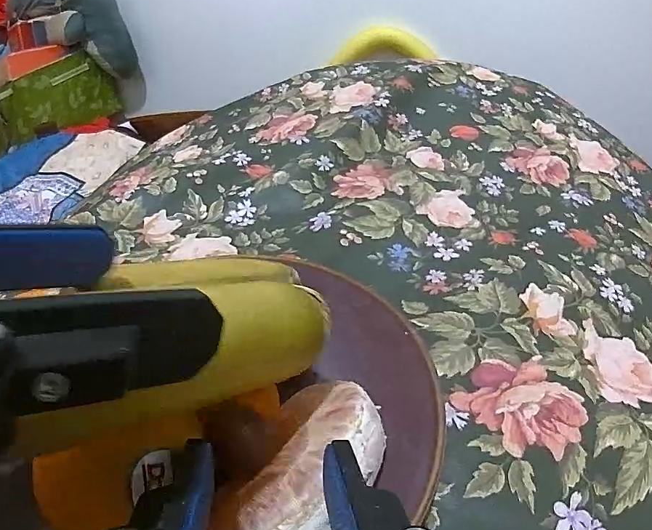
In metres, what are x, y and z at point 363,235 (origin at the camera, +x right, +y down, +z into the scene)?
(0.024, -0.020, 0.293)

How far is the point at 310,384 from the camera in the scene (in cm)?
17.0

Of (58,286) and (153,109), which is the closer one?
(58,286)

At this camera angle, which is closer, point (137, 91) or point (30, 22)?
point (30, 22)

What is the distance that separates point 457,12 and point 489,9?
9.4cm

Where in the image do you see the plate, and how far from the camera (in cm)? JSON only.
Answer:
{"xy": [423, 387], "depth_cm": 15.9}

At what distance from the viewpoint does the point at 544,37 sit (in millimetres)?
1049

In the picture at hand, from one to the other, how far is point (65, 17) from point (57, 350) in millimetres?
1668

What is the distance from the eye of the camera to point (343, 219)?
0.303 metres

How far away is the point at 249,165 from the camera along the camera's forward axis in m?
0.369

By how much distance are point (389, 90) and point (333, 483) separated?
0.411 m

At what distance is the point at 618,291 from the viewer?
24.1 centimetres

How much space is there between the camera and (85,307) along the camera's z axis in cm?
6.5

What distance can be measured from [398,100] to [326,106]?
79 mm

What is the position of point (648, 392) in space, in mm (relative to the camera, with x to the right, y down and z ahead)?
(169, 54, 181)

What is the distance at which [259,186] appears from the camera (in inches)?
13.58

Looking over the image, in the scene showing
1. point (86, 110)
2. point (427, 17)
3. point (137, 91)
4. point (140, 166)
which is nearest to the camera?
point (140, 166)

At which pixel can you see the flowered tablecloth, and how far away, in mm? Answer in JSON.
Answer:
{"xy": [568, 301], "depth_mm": 230}

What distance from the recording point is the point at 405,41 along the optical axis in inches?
46.53
